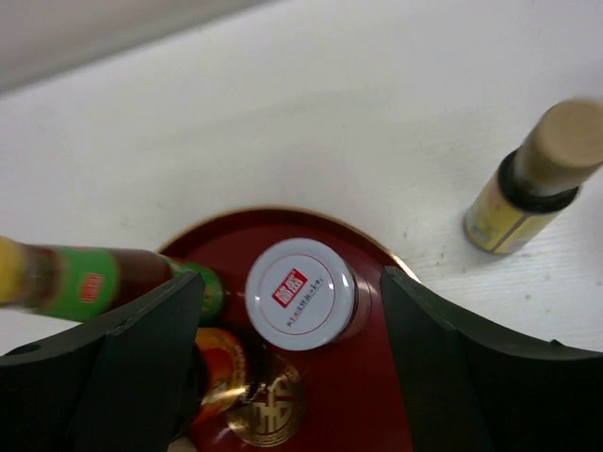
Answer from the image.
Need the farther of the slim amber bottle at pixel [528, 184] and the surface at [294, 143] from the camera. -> That would be the surface at [294, 143].
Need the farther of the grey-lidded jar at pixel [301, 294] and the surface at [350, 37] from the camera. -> That would be the surface at [350, 37].
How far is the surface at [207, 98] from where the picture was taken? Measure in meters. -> The depth is 0.387 m.
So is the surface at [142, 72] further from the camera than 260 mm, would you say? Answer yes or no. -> Yes
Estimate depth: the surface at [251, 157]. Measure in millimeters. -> Maybe 354 mm.
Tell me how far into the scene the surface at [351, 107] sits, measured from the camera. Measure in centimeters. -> Maybe 33.7 cm.
